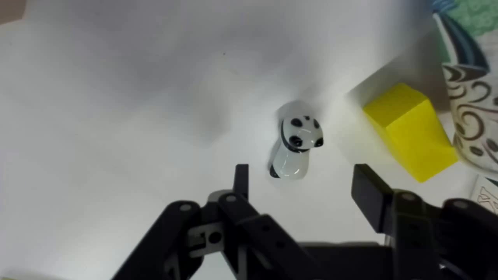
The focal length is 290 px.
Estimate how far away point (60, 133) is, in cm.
17.7
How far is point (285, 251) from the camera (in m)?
0.084
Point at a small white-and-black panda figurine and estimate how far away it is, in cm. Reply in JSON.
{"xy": [291, 156], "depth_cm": 19.5}
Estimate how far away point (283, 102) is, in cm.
18.6
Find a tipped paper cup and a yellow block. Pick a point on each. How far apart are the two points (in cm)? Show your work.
Tipped paper cup: pixel (472, 113), depth ≈ 14.9 cm
Yellow block: pixel (416, 135), depth ≈ 18.0 cm
Gap across the image ≈ 1.6 cm
Depth gap = 18.0 − 14.9 = 3.1 cm
Total distance = √(gap across the image² + depth gap²) = √(1.6² + 3.1²) = 3.5 cm
